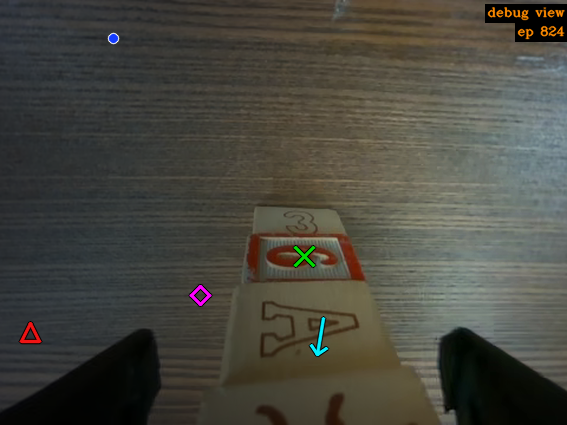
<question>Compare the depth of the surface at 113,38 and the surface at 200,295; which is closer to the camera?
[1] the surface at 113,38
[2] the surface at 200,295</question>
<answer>1</answer>
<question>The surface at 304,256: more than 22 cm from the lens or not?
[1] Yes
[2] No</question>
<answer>2</answer>
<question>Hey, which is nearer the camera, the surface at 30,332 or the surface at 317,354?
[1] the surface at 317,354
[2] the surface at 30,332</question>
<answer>1</answer>
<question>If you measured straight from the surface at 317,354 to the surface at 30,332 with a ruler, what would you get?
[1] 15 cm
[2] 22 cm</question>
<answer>1</answer>
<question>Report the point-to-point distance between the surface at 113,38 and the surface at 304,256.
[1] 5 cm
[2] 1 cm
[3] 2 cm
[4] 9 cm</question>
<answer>4</answer>
